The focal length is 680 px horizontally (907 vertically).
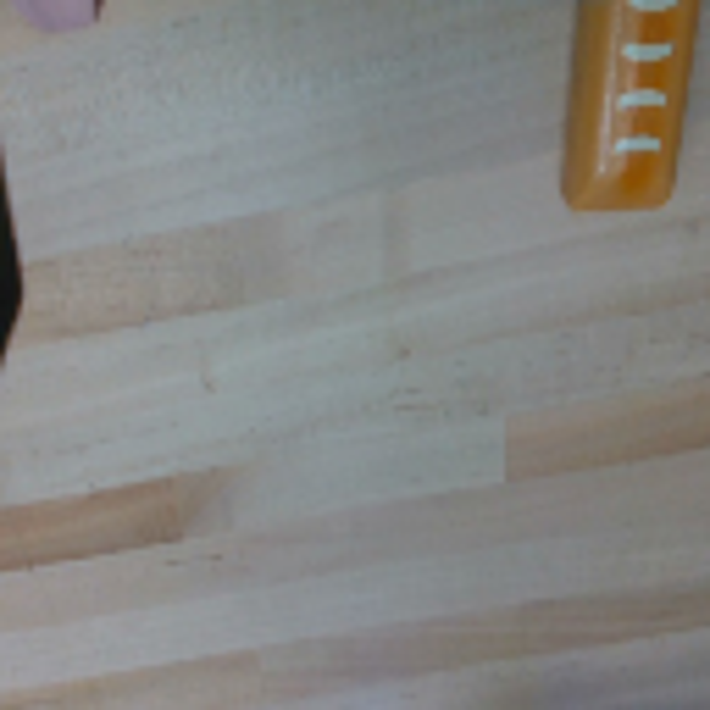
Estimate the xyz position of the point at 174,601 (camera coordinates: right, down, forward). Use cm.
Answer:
(-11.4, 11.7, 43.4)

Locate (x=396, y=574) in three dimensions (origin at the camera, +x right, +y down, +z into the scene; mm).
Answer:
(25, 103, 428)

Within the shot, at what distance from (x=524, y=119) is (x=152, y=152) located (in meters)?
0.182

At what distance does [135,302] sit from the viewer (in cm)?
36.5

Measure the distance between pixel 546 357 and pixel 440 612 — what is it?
0.146 metres

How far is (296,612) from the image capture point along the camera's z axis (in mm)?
439

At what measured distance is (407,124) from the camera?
1.101 feet

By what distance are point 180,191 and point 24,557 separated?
0.677 feet

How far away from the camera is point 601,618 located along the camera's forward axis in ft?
1.441

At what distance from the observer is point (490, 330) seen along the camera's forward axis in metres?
0.372

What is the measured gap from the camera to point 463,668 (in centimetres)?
45.5

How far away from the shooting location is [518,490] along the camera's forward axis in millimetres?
406

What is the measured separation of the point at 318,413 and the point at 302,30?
0.505 feet

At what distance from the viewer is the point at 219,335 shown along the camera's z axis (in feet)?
1.219

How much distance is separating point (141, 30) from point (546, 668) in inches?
14.72

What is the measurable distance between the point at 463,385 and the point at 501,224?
0.072 metres

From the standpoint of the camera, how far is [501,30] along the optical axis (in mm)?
323

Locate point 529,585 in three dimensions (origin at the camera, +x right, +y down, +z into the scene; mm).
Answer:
(109, 109, 431)
